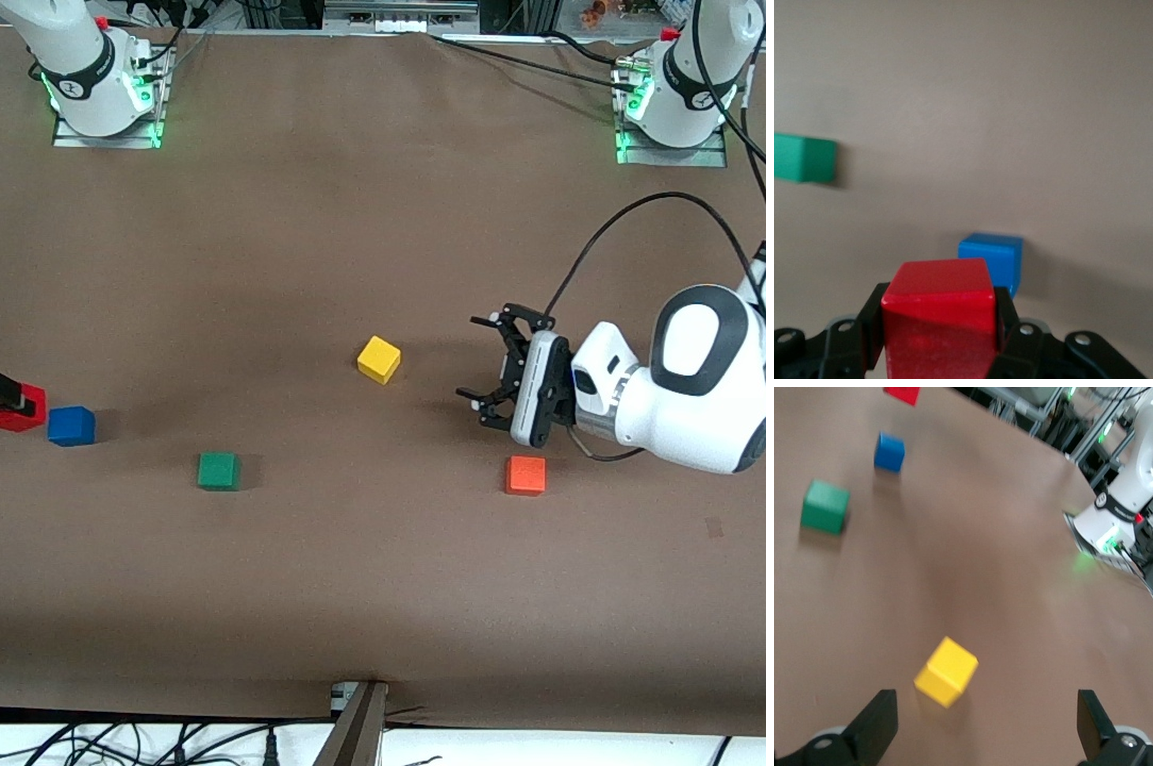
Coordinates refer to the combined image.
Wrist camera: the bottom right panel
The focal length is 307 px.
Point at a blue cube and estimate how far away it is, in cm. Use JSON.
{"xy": [888, 452], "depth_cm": 59.9}
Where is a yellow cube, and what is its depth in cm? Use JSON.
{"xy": [947, 671], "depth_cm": 35.6}
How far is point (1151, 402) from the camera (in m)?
0.758
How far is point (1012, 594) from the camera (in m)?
0.589
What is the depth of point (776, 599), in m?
0.356
